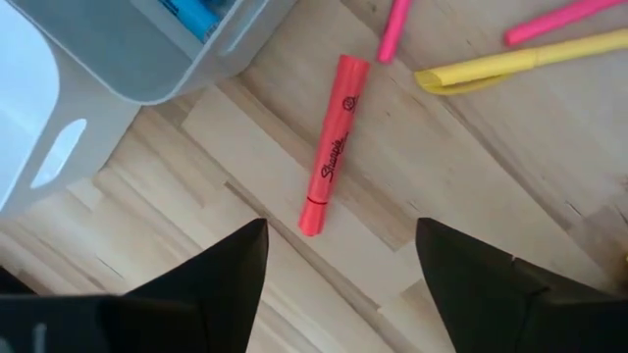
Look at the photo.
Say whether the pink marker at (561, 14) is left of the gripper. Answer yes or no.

no

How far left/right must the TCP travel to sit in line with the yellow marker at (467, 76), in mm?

right by 74 mm

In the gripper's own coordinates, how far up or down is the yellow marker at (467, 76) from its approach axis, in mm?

up by 49 mm

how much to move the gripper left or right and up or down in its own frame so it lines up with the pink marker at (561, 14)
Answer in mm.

right by 117 mm; up by 81 mm

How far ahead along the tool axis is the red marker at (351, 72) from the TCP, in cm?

9.3 cm

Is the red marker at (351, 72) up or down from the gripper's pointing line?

up

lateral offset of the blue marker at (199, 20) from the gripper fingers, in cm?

left by 7.8 cm

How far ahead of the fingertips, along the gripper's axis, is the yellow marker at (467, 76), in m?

0.090 m

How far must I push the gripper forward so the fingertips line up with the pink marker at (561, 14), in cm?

8.7 cm

